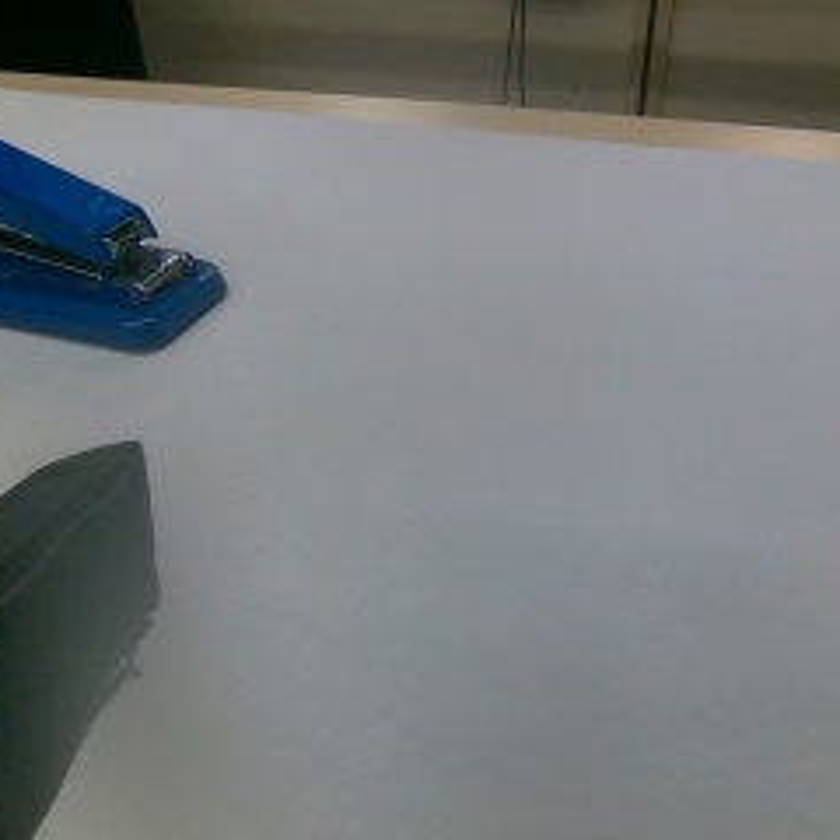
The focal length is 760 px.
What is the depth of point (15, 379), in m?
0.25
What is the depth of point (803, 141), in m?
0.42
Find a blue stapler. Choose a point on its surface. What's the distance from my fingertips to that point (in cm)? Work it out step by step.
Where the fingertips would meet: pixel (496, 477), depth: about 11.2 cm
Blue stapler: pixel (33, 260), depth: about 27.7 cm
Ahead = object depth - fingertip depth = 27.7 - 11.2 = 16.5 cm
Right of the fingertips: about -15.6 cm
Down from the fingertips: about -6.7 cm
Distance = sqrt(ahead^2 + right^2 + down^2) = sqrt(16.5^2 + (-15.6)^2 + (-6.7)^2) = 23.7 cm
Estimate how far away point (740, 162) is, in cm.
35.2
